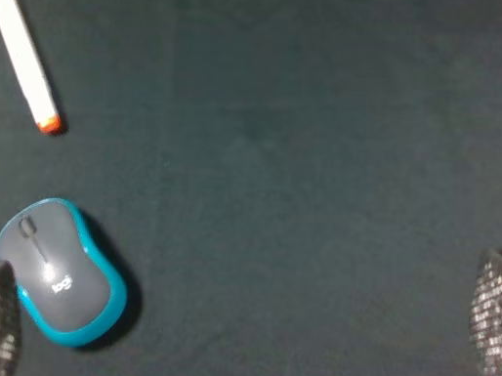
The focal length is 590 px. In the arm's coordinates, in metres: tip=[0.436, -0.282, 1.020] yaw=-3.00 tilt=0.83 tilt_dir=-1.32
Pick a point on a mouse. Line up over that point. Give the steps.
Mouse: pixel (61, 271)
Spot straight below the gripper: (267, 374)
Offset right in the image: about -0.118 m
Offset up in the image: about 0.056 m
Image right, in the arm's axes = (cos(yaw), sin(yaw)) = (cos(-3.00), sin(-3.00)) = (-0.990, -0.141)
Image up, in the arm's axes = (-sin(yaw), cos(yaw)) = (0.141, -0.990)
Move = offset right * image right + offset up * image up = -0.118 * (-0.990, -0.141) + 0.056 * (0.141, -0.990) = (0.125, -0.039) m
New position = tip + move = (0.436, -0.282) + (0.125, -0.039) = (0.561, -0.321) m
Length of the move = sqrt(0.125^2 + (-0.039)^2) = 0.131 m
Lined up already (within 0.02 m)? 0.131 >= 0.02, so no
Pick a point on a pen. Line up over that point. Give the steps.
Pen: pixel (21, 47)
Spot straight below the gripper: (267, 374)
Offset right in the image: about -0.170 m
Offset up in the image: about 0.223 m
Image right, in the arm's axes = (cos(yaw), sin(yaw)) = (cos(-3.00), sin(-3.00)) = (-0.990, -0.141)
Image up, in the arm's axes = (-sin(yaw), cos(yaw)) = (0.141, -0.990)
Move = offset right * image right + offset up * image up = -0.170 * (-0.990, -0.141) + 0.223 * (0.141, -0.990) = (0.200, -0.197) m
New position = tip + move = (0.436, -0.282) + (0.200, -0.197) = (0.636, -0.479) m
Length of the move = sqrt(0.200^2 + (-0.197)^2) = 0.281 m
Lined up already (within 0.02 m)? 0.281 >= 0.02, so no
